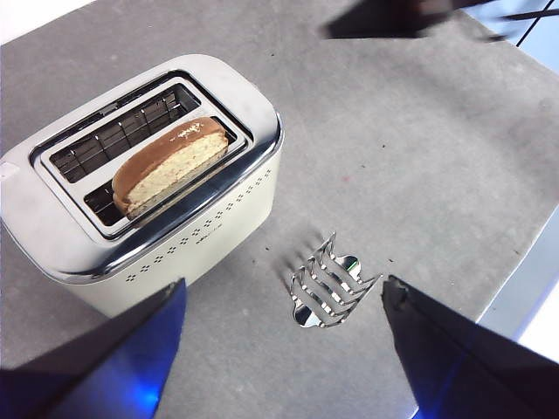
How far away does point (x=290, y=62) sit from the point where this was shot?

673 mm.

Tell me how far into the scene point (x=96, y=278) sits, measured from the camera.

314 mm.

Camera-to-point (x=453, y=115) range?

654 mm.

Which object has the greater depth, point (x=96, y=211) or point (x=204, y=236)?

Point (x=204, y=236).

